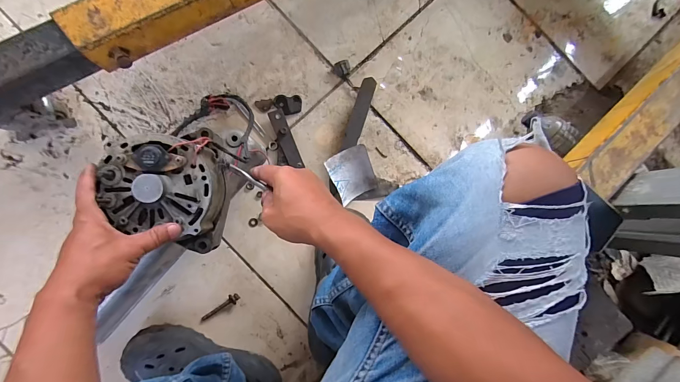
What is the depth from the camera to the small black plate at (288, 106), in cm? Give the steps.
Opposite edges: (274, 103), (302, 103)
True size across the view ≈ 5.7 cm
Size in pixels = 302 − 274 = 28 px
Focal length ≈ 310 px
Distance from the camera = focal length × true size ÷ size in pixels = 310 × 5.7 ÷ 28 = 63.1 cm
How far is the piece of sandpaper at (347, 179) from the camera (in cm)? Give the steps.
Opposite edges: (343, 150), (359, 196)
True size across the view ≈ 9.5 cm
Size in pixels = √((359 − 343)² + (196 − 150)²) = 49 px
Distance from the camera = focal length × true size ÷ size in pixels = 310 × 9.5 ÷ 49 = 60.1 cm
